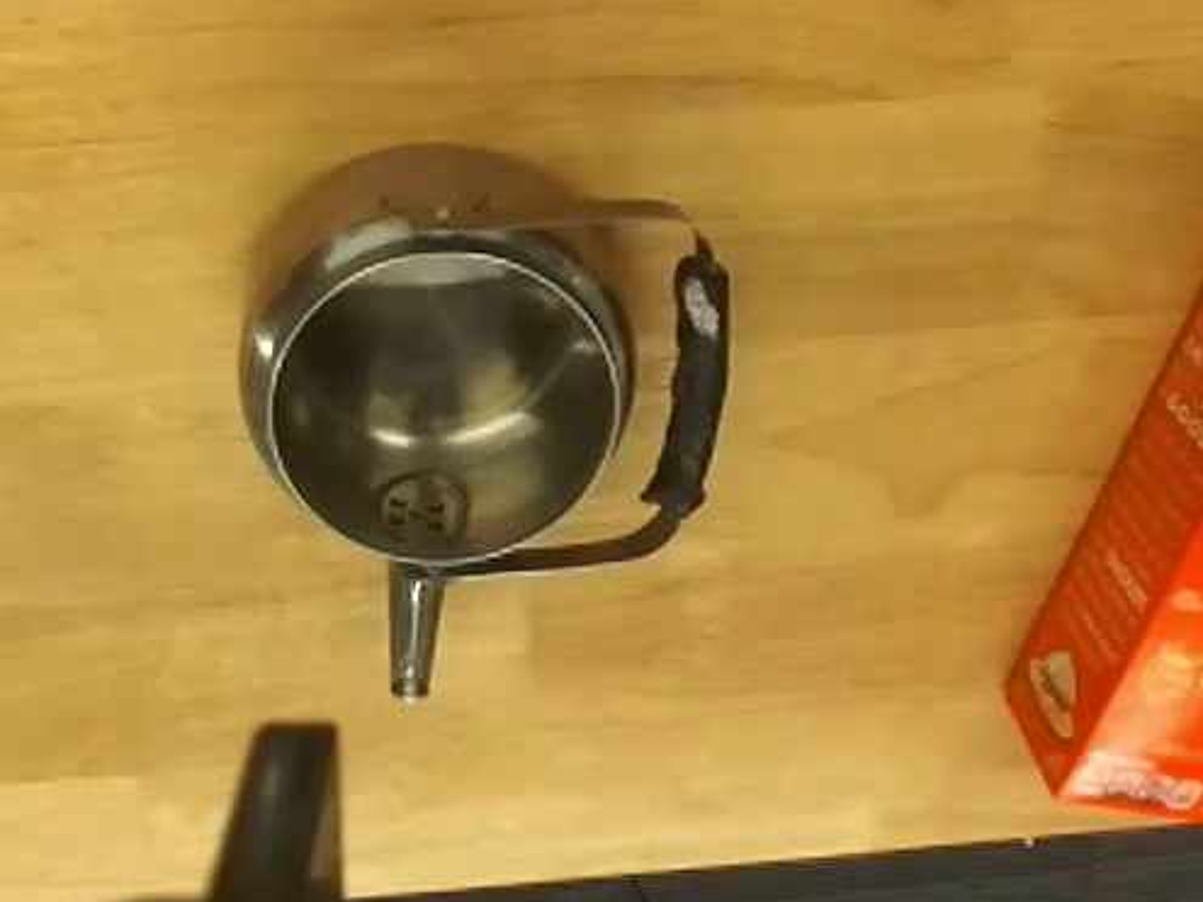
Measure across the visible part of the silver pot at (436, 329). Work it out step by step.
True span ≈ 14.7 cm
Edges: (283, 486), (706, 246)
Apparent span = √((706 - 283)² + (486 - 246)²) = 486 px
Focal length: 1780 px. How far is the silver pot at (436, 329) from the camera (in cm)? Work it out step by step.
Distance from the camera = focal length · true span / apparent span = 1780 · 14.7 / 486 = 53.8 cm
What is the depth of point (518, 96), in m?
0.52
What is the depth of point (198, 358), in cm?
55.9
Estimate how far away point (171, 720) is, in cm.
64.0
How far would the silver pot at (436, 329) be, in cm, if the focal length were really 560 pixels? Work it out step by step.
Distance from the camera = focal length · true span / apparent span = 560 · 14.7 / 486 = 16.9 cm
